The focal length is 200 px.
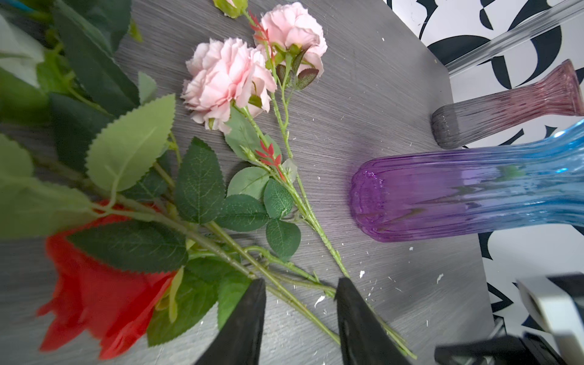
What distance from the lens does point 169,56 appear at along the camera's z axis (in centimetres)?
17.4

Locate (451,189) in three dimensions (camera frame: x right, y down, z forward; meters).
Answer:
(0.141, 0.013, 0.189)

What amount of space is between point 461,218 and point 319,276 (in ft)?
0.492

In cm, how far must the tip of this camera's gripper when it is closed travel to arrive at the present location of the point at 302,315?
14.0

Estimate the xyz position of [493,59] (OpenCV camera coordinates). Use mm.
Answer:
(606, -336, 634)

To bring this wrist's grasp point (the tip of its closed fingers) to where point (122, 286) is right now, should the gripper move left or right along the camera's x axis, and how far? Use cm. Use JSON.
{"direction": "left", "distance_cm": 8.1}

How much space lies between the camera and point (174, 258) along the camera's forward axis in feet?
0.373

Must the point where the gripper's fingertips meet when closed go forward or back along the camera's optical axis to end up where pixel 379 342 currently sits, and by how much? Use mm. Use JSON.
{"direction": "back", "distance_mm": 35}

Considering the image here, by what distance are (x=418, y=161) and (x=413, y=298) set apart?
0.769 ft

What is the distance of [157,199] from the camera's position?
0.407 ft

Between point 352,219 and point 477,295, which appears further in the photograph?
point 477,295

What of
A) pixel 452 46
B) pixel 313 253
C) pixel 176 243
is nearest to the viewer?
pixel 176 243

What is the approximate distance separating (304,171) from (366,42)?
294 mm

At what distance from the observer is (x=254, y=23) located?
0.198 m

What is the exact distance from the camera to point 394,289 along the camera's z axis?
0.303 m

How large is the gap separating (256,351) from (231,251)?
0.295 feet

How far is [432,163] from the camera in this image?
20.7 cm

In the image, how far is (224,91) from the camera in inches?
5.81

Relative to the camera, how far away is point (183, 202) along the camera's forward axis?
132mm

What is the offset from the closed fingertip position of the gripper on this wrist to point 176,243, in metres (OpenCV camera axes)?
(-0.072, -0.013, 0.026)

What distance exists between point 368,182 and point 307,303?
145mm

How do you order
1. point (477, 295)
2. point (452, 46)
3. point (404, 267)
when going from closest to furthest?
point (404, 267), point (477, 295), point (452, 46)

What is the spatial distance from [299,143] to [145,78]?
163 mm

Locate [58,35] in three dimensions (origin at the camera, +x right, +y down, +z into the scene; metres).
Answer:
(-0.127, -0.068, 0.107)

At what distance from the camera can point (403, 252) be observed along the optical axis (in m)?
0.334

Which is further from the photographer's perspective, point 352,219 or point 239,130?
point 352,219

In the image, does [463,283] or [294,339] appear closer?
[294,339]
